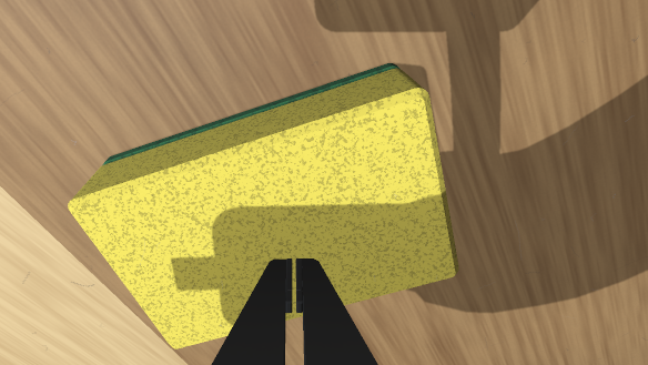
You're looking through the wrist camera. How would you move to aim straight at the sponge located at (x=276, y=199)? Left 0.005 meters / up 0.019 meters
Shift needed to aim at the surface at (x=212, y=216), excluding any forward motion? Left 0.024 meters / up 0.013 meters
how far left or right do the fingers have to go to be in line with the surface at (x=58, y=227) Left 0.093 meters
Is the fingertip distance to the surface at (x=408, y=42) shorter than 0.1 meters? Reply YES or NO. YES
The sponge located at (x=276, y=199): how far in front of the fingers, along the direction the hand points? Roughly 0.006 meters
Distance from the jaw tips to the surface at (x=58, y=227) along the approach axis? Roughly 0.034 meters
